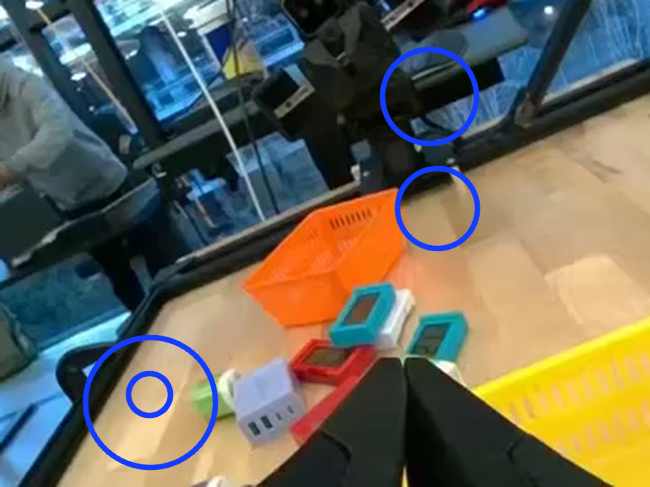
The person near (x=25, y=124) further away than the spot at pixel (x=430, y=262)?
yep

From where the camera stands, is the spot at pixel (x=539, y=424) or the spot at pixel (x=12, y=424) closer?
I'd say the spot at pixel (x=539, y=424).

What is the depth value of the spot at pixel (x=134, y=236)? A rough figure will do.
It's about 85 inches away.

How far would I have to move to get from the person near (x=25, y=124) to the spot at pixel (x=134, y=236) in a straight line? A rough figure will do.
I get 21 inches.

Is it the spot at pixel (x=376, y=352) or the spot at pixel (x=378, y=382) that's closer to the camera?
That's the spot at pixel (x=378, y=382).

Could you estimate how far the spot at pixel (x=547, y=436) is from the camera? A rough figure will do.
Depth: 11 inches.

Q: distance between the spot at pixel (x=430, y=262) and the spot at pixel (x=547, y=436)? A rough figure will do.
Around 12 inches, point to point.

